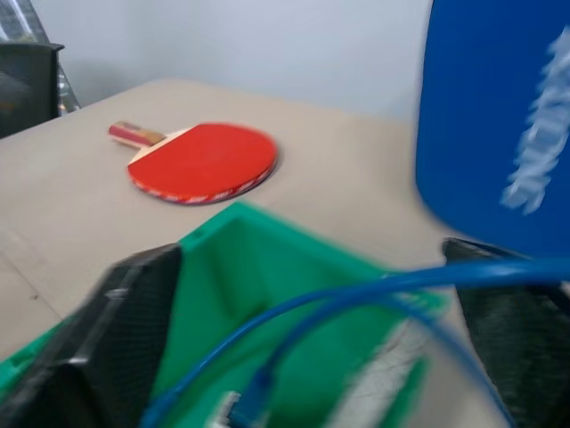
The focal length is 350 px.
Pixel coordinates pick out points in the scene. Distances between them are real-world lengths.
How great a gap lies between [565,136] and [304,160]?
0.236 m

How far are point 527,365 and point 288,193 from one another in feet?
0.922

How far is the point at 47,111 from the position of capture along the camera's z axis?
2.627 ft

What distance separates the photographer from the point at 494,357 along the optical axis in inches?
3.01

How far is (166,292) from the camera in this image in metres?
0.086

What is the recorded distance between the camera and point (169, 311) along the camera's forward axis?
3.47 inches

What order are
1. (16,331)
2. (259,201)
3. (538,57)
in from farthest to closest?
1. (259,201)
2. (16,331)
3. (538,57)

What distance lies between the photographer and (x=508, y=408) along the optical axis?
0.238ft

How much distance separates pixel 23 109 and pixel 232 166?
767mm

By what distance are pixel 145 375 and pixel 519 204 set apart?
24.3 centimetres

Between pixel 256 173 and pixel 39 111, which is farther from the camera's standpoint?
pixel 39 111

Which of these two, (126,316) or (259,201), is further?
(259,201)

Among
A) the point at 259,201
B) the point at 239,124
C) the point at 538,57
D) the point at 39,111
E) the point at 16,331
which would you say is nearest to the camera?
the point at 538,57

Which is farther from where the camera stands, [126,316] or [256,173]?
[256,173]

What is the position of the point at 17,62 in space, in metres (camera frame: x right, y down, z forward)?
(-0.640, -0.367, 0.844)

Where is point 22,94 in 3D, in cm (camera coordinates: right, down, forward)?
(-62.6, -29.1, 84.2)

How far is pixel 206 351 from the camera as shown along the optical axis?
0.180 meters

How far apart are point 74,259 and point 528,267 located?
0.338 meters

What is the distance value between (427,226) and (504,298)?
0.206 meters

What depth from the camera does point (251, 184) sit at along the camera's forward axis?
1.148 feet

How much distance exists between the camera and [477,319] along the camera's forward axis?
8.2 cm

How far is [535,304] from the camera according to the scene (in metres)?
0.065

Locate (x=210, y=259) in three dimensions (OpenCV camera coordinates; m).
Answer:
(-0.035, 0.023, 0.175)
